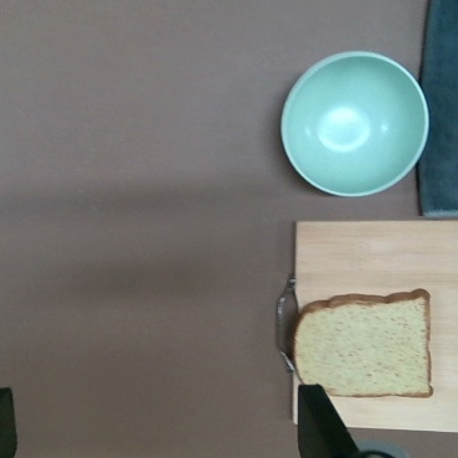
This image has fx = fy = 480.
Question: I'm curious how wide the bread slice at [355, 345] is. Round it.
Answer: roughly 6 in

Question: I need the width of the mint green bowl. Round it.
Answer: roughly 5 in

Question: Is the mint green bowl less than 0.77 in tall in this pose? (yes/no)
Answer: no

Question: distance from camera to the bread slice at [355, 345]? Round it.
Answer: roughly 20 in

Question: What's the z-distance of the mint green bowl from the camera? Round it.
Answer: roughly 19 in

